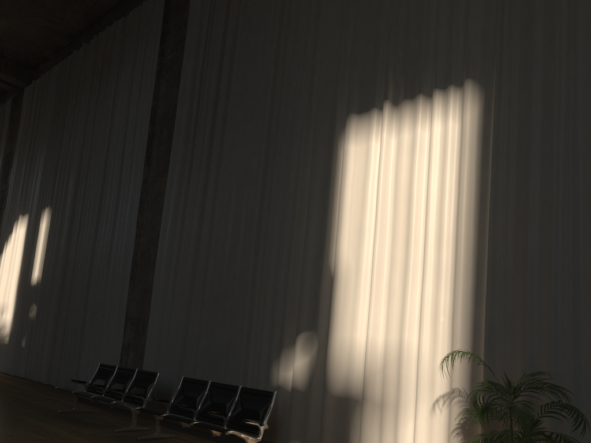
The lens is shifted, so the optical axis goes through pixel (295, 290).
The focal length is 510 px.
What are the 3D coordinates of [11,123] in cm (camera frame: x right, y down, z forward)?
(-932, -547, 1666)

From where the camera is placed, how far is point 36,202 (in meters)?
13.7

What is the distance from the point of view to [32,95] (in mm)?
15113

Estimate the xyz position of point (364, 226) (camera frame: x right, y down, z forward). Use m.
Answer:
(0.85, -0.78, 6.24)

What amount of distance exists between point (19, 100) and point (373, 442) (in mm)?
16536

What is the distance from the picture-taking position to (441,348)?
5.34 m

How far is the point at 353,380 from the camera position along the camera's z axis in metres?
6.00

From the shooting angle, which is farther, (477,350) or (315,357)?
(315,357)

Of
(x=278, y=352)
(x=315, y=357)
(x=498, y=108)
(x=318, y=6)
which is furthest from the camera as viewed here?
(x=318, y=6)

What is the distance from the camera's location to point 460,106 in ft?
18.6

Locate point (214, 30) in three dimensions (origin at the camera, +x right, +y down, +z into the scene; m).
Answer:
(-1.45, -4.67, 9.14)

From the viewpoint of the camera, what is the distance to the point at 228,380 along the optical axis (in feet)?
24.5

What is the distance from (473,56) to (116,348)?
307 inches

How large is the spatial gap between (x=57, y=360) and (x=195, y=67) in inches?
276

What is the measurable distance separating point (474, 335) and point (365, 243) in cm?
176

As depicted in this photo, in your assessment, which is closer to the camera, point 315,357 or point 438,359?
point 438,359

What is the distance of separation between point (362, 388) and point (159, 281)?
473cm

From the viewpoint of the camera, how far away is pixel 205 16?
9.38m

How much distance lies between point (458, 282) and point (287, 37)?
16.1 ft

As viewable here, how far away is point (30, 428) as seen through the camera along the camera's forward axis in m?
6.64

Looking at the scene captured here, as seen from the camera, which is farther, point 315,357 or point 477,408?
point 315,357

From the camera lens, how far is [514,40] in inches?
210

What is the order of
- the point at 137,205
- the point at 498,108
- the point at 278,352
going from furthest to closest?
the point at 137,205 > the point at 278,352 > the point at 498,108
